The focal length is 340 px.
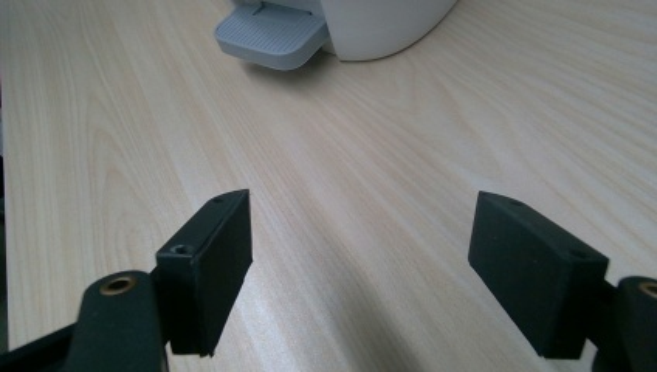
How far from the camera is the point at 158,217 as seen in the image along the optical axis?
0.596 ft

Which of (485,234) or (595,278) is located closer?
(595,278)

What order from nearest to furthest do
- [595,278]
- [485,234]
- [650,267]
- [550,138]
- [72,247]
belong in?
[595,278]
[485,234]
[650,267]
[550,138]
[72,247]

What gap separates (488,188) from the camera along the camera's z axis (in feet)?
0.50

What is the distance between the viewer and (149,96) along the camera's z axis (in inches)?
9.24

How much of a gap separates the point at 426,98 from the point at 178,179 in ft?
0.48

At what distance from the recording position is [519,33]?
19.5 centimetres

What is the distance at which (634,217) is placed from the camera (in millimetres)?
135

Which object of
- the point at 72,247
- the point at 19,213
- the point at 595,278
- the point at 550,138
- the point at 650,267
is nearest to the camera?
the point at 595,278

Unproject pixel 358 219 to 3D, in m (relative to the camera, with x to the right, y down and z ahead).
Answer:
(0.014, 0.016, 0.158)

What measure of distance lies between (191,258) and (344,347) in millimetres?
89

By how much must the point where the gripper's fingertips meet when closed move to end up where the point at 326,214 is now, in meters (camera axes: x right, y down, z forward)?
(-0.010, 0.007, 0.051)

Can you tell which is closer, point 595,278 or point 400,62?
point 595,278

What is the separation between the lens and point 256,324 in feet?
0.47

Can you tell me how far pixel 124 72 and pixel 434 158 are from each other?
0.24 metres

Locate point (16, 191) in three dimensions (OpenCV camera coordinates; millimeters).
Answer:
(-200, 4, 215)

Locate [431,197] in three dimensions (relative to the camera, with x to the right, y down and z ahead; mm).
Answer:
(48, 6, 157)

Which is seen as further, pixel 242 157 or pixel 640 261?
pixel 242 157

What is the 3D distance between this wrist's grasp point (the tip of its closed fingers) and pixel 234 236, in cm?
4.2

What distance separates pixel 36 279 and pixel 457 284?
0.694ft

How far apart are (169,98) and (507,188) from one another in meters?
0.21

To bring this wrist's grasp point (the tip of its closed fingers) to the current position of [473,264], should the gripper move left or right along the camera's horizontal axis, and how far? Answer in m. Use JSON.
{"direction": "right", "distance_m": 0.035}

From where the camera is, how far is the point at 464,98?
0.593 ft

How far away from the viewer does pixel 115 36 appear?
285 mm

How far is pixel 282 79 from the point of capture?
216 millimetres

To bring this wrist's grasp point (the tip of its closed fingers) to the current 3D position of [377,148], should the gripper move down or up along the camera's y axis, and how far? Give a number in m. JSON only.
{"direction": "up", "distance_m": 0.026}

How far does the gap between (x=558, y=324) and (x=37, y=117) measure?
33.0 centimetres
